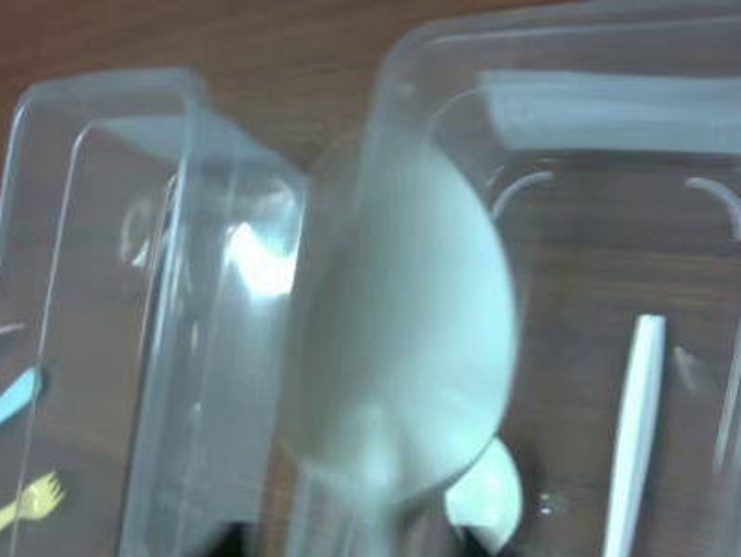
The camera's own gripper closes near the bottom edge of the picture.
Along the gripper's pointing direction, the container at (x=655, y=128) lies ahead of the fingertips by 0.167 m.
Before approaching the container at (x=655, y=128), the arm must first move 0.114 m right and 0.047 m up.
